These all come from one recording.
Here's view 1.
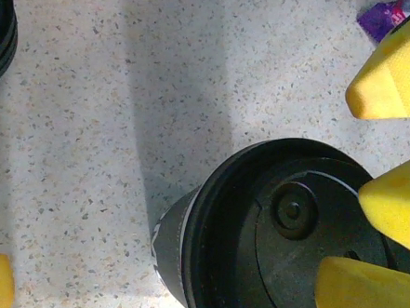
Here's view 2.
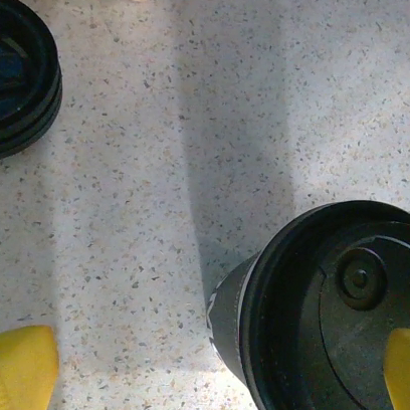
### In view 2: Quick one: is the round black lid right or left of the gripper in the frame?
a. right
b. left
a

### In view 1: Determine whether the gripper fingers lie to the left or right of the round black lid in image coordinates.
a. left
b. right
a

